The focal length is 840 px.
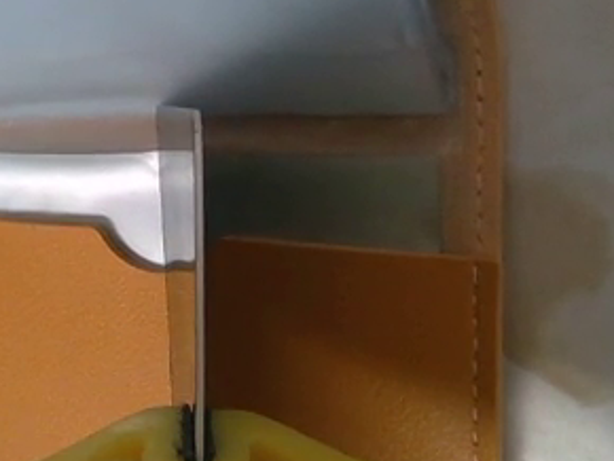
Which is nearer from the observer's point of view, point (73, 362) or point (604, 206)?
point (604, 206)

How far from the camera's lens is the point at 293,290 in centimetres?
11.8

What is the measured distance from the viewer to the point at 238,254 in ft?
0.39

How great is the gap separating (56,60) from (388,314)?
0.06 m

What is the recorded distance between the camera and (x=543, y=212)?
0.366ft

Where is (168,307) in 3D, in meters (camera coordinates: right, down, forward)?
(-0.021, 0.012, 0.128)

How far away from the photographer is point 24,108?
0.12 m

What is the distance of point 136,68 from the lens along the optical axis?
0.355 ft

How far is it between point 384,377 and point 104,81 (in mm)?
55

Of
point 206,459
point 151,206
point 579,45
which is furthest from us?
point 151,206

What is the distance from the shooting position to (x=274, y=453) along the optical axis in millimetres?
82

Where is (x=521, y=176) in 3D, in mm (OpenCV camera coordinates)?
(27, -7, 112)

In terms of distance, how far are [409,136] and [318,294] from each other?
0.082 ft

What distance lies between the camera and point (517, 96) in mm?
109

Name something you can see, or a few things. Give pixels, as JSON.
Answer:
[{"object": "thin grey-white credit card", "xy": [197, 240]}]

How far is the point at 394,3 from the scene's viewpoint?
0.09m

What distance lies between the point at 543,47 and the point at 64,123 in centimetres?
7.0

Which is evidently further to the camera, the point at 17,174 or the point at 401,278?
the point at 17,174
